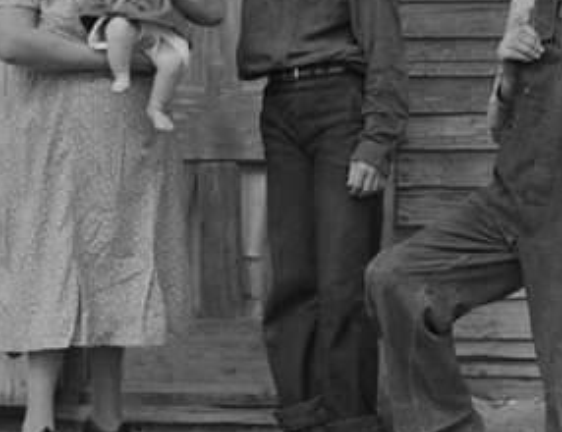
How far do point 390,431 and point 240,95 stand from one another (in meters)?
1.48

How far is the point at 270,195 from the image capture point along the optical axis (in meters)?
5.08

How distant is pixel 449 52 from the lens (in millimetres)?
5868

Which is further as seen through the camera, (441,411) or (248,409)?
(248,409)

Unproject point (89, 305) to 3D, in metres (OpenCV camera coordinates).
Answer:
(-0.63, 0.29, 4.87)

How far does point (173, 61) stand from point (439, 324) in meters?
1.19

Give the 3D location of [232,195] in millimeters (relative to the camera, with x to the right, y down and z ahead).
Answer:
(-196, -85, 6042)

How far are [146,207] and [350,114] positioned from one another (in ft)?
2.45

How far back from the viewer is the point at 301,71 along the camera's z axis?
16.2 feet

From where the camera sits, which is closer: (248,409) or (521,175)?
(521,175)

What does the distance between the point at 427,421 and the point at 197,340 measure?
1.65m

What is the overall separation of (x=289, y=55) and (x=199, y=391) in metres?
1.74

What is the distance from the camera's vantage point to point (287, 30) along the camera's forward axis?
4.94m

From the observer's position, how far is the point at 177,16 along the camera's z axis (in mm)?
4793

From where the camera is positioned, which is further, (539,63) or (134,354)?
(134,354)

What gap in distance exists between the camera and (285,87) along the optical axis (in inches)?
196

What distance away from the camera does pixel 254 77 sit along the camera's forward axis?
5040 mm

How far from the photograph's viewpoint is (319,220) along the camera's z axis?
194 inches

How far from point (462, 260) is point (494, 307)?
1512mm

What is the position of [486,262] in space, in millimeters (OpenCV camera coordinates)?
(634, 143, 4526)

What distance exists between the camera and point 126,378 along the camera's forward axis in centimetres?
611
